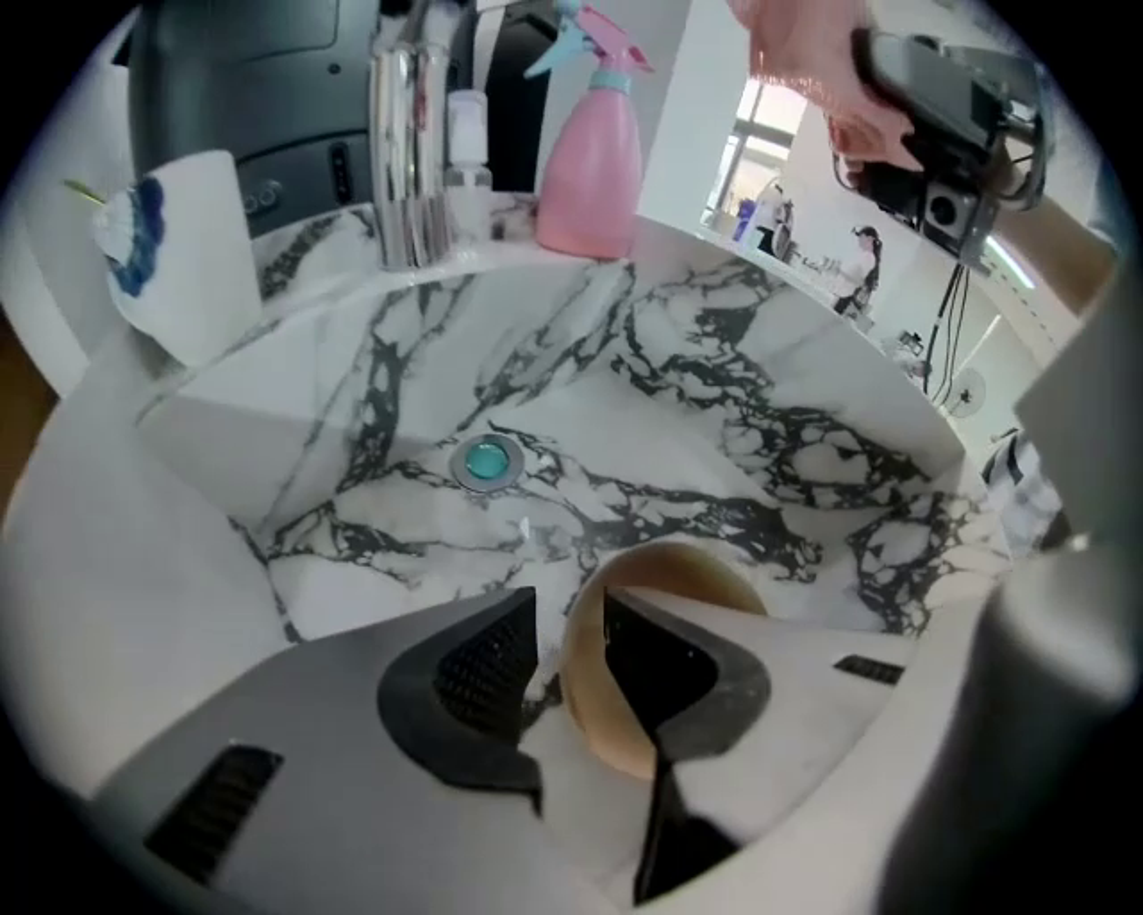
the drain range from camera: 218 millimetres.
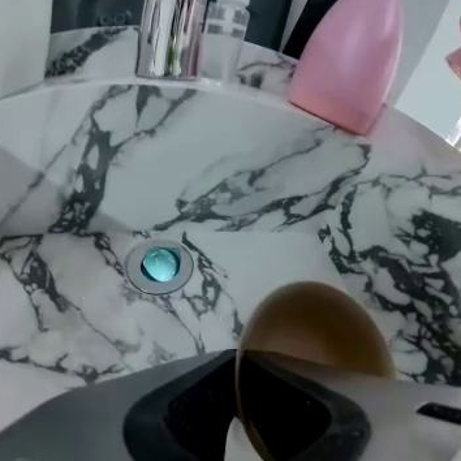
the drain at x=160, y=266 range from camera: 169 millimetres.
